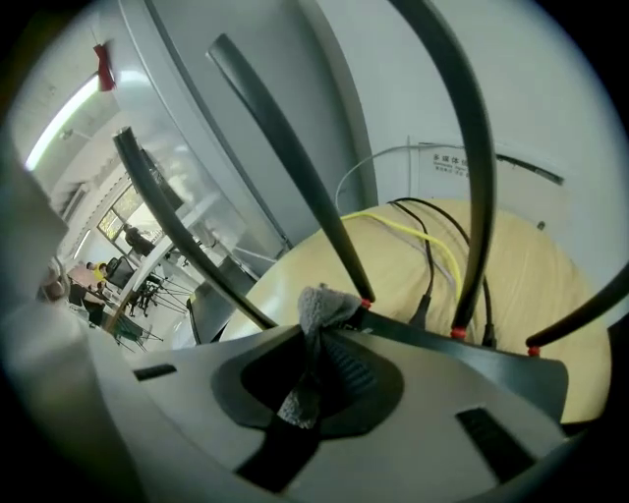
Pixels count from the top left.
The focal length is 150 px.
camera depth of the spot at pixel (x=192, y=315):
59.6 centimetres
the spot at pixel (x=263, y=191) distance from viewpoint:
27.3 centimetres
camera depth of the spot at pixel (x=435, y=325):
11.3 centimetres
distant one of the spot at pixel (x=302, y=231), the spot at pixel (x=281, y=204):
the spot at pixel (x=302, y=231)
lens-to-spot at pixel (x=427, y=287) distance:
14.2 centimetres
